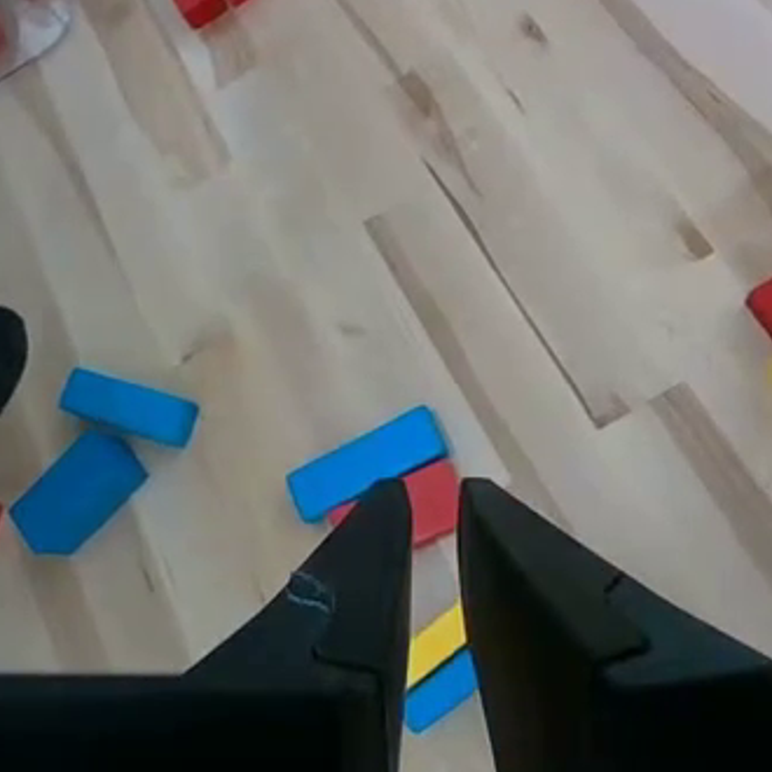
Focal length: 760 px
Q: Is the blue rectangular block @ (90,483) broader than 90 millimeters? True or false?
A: false
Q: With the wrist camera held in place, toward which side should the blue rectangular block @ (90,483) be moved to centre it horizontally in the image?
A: right
